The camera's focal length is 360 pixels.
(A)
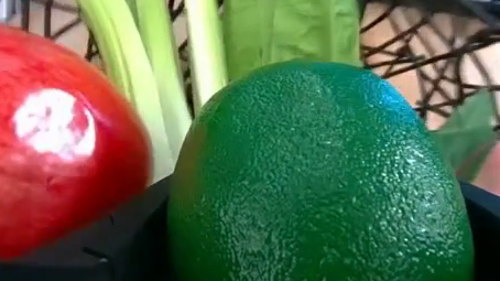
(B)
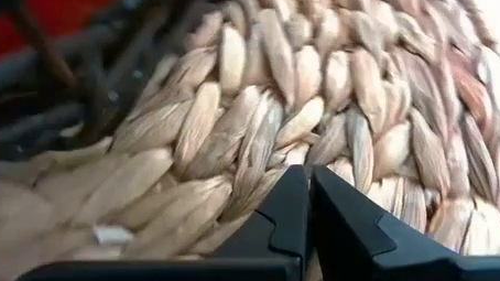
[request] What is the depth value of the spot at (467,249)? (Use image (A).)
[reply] About 6.7 centimeters from the camera.
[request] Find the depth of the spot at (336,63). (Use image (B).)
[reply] I'd say 12.3 centimeters.
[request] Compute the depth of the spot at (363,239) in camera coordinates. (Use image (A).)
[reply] It's about 6.2 centimeters away.
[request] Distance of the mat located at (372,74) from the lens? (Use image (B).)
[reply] It's roughly 12.0 centimeters from the lens.
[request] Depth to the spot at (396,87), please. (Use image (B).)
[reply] Looks like 11.8 centimeters.
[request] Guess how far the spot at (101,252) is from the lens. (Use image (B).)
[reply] The spot at (101,252) sits about 9.6 centimeters away.
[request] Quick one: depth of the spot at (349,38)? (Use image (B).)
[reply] About 12.7 centimeters.
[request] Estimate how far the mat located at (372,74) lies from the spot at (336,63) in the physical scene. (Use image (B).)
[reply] ~1.3 centimeters
